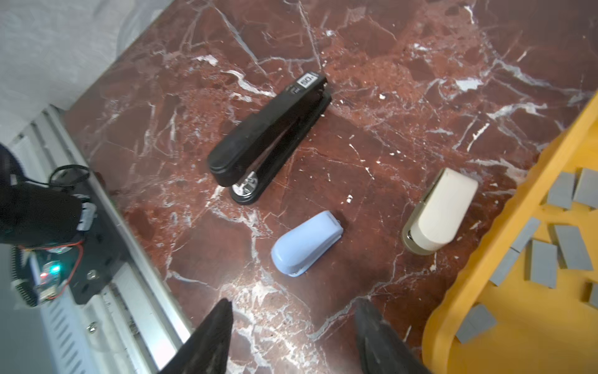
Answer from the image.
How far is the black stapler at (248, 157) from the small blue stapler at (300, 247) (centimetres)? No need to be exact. Approximately 8 centimetres.
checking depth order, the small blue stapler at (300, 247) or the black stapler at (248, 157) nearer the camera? The small blue stapler.
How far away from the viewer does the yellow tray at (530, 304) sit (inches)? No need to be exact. Approximately 6 inches.
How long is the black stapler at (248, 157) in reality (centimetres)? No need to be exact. Approximately 14 centimetres.
